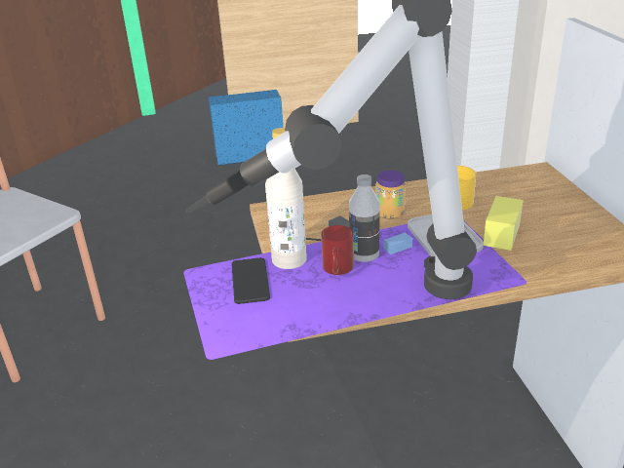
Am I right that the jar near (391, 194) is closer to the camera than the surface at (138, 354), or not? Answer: yep
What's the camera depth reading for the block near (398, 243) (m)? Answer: 1.44
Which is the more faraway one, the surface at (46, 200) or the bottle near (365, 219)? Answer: surface at (46, 200)
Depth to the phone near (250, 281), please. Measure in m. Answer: 1.37
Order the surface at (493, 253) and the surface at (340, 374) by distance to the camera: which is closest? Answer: surface at (493, 253)
